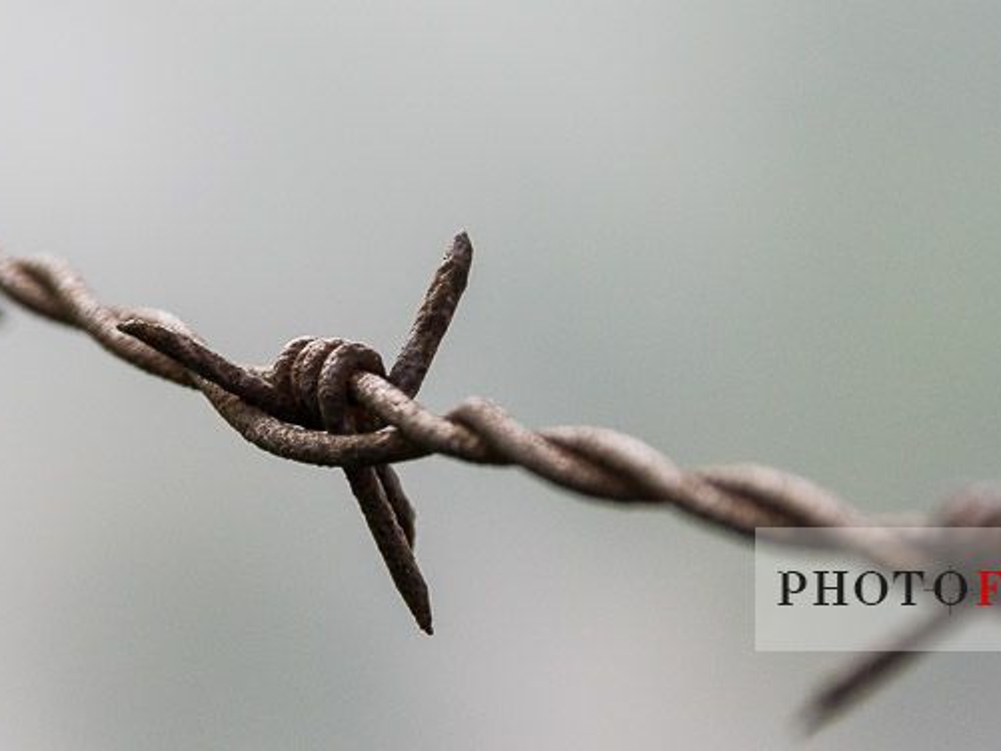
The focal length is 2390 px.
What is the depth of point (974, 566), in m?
0.163
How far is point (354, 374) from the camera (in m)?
0.205
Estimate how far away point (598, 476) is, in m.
0.185
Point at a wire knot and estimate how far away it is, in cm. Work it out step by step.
Position in the image: (322, 382)
Opposite edges: (268, 380), (384, 376)
Size in pixels = sqrt((384 - 268)^2 + (380 - 376)^2) = 116 px
Physical size ≈ 1.0 cm
Distance from the camera = focal length * physical size / size in pixels = 2390 * 1.0 / 116 = 20.6 cm
